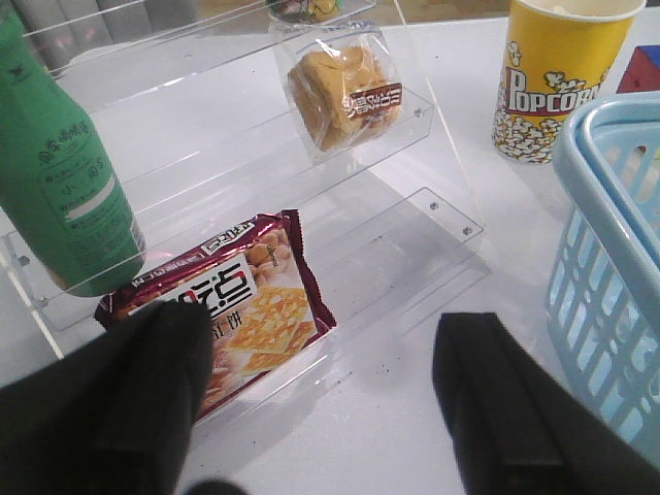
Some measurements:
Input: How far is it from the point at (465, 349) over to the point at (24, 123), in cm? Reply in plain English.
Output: The 3D distance between the point at (465, 349) and the point at (24, 123) comes to 25.8 cm.
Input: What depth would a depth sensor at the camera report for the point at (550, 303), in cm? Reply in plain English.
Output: In camera coordinates, the point at (550, 303) has a depth of 41.8 cm.
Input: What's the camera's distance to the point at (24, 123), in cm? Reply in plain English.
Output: The camera sees the point at (24, 123) at a depth of 26.2 cm.
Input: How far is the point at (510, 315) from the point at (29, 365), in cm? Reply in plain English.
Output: Straight-line distance, the point at (510, 315) to the point at (29, 365): 41.4 cm.
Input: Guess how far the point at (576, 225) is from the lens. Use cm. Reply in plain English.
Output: In this image, the depth of the point at (576, 225) is roughly 34.6 cm.
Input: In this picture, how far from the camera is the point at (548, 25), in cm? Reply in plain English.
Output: Along the camera's viewing axis, the point at (548, 25) is 45.9 cm out.
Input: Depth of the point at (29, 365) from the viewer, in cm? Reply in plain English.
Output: The distance between the lens and the point at (29, 365) is 43.0 cm.
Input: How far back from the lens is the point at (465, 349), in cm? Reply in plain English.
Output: The depth at the point at (465, 349) is 9.6 cm.
